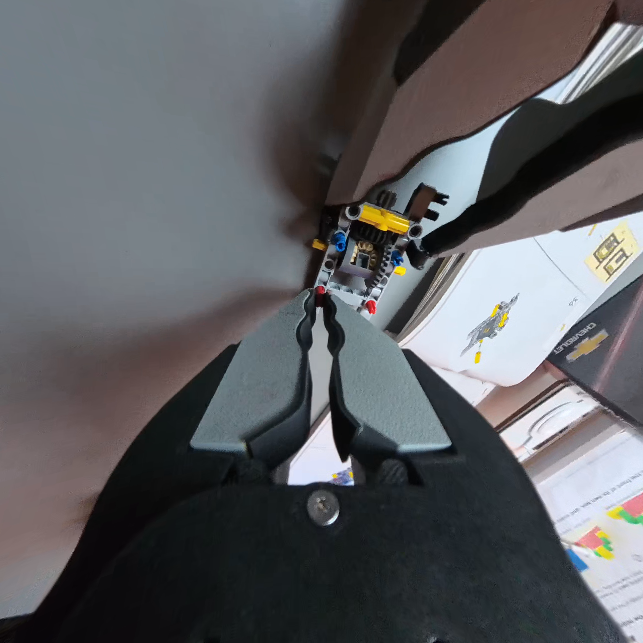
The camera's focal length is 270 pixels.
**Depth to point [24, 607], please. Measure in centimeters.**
Roughly 27.1 cm.

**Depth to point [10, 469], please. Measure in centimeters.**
Roughly 17.2 cm.

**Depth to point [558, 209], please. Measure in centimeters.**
Roughly 9.7 cm.

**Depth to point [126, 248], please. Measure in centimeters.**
Roughly 12.3 cm.

